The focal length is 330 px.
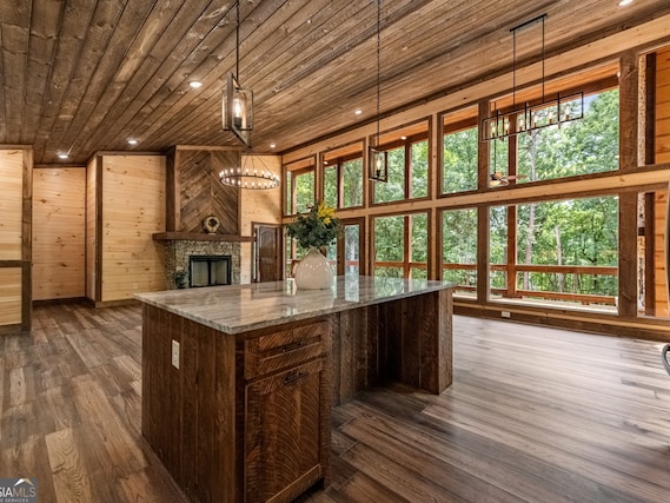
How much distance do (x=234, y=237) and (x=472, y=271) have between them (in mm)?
5358

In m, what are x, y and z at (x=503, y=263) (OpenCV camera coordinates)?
(3.45, 0.24, 6.77)

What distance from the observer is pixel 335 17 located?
333cm

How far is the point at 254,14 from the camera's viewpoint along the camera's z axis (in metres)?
3.15

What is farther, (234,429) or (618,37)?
(618,37)

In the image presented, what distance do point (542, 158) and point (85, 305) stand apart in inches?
392

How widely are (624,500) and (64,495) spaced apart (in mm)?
2648

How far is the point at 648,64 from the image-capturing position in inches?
193

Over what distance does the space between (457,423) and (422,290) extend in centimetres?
92

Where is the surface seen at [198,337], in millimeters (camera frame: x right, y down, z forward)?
(-613, 386, 1507)

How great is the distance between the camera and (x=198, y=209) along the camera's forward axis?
7.68 metres

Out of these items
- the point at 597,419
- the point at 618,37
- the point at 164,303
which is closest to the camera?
the point at 164,303

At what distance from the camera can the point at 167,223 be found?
7.63 metres

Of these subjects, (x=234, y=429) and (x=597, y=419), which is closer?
(x=234, y=429)

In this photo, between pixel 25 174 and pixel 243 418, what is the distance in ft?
18.9

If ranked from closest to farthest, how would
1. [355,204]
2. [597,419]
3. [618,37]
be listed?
[597,419] → [618,37] → [355,204]

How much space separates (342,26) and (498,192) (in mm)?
3643

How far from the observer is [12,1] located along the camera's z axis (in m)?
2.53

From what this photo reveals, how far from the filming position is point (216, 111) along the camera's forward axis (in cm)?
531

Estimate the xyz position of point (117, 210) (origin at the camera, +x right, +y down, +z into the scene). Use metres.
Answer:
(-4.58, -0.87, 7.09)

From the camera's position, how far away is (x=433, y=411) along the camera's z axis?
2.42 metres

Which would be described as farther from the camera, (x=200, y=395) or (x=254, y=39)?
(x=254, y=39)

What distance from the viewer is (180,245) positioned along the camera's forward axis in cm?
732
